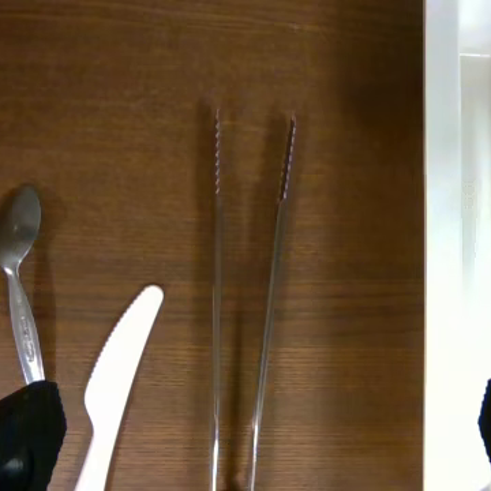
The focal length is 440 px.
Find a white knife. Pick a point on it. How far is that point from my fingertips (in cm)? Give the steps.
Where the fingertips would meet: pixel (270, 403), depth ~ 9.5 cm
White knife: pixel (112, 377), depth ~ 23.7 cm
Ahead = object depth - fingertip depth = 23.7 - 9.5 = 14.2 cm
Right of the fingertips ~ -8.7 cm
Down from the fingertips ~ 3.6 cm
Total distance = sqrt(ahead**2 + right**2 + down**2) = sqrt(14.2**2 + (-8.7)**2 + 3.6**2) = 17.0 cm
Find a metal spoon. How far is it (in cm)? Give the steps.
Location: (11, 236)
Opposite edges: (14, 196), (17, 354)
Apparent size = sqrt((17 - 14)**2 + (354 - 196)**2) = 158 px
Real size ~ 8.4 cm
Distance from the camera = focal length * real size / apparent size = 440 * 8.4 / 158 = 23.4 cm
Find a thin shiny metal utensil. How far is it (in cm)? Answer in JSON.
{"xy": [291, 141], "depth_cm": 24.8}
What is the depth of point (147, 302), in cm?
24.0
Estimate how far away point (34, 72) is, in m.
0.24
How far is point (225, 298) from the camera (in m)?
0.24
